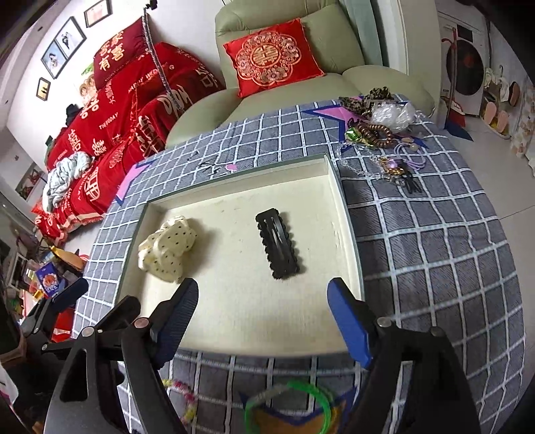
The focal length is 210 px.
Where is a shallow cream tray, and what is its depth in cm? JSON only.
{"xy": [254, 334], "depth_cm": 17.9}
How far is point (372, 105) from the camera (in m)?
0.26
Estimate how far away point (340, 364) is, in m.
0.14
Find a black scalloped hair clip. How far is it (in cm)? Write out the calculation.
Position in the image: (278, 247)
Opposite edges: (265, 247), (291, 239)
Size in pixels = √((291 − 265)² + (247 − 239)²) = 27 px
Actual size ≈ 2.9 cm
Distance from the camera = focal length × actual size ÷ size in pixels = 210 × 2.9 ÷ 27 = 22.6 cm
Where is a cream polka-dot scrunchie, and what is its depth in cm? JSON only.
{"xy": [169, 249], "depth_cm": 22.4}
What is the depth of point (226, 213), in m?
0.27
